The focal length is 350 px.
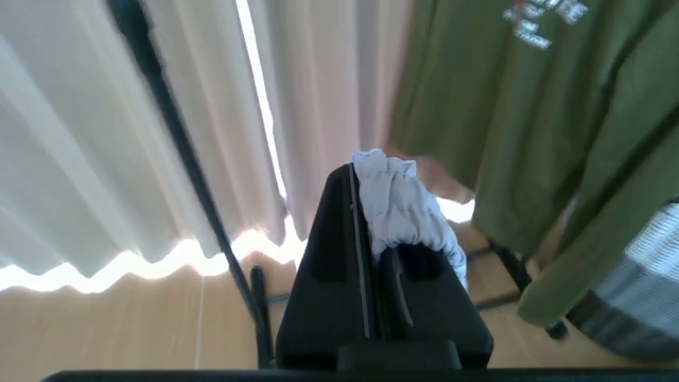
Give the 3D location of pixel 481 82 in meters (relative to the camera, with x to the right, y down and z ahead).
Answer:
(0.229, -0.173, 0.543)

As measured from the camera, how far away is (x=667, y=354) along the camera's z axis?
72.1 centimetres

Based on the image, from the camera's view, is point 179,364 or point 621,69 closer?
point 621,69

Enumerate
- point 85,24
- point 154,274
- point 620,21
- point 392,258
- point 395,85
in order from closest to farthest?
point 392,258, point 620,21, point 85,24, point 395,85, point 154,274

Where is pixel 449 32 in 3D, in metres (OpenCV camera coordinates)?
(0.178, -0.253, 0.543)

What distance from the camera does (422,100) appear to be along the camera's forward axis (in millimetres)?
643

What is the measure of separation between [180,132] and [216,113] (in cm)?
33.4

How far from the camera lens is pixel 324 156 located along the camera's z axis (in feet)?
2.85

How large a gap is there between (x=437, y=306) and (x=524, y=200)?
0.53 metres

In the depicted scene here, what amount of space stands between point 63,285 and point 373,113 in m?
1.02

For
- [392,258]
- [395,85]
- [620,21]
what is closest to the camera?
[392,258]

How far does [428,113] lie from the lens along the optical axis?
0.66 m

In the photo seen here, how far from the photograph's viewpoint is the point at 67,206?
82.8 cm

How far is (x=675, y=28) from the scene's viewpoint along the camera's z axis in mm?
316

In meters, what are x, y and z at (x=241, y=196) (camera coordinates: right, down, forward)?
(-0.264, 0.017, 0.938)

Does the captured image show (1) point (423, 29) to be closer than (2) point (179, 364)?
Yes

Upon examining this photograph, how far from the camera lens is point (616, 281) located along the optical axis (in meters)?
0.71

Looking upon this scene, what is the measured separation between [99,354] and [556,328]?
1.17 m

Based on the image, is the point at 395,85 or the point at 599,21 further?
the point at 395,85

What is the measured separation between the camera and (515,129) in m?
0.50

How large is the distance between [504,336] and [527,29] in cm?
75.2

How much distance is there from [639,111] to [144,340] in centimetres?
107.6

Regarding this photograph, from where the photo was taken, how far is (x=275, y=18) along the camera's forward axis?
24.31 inches
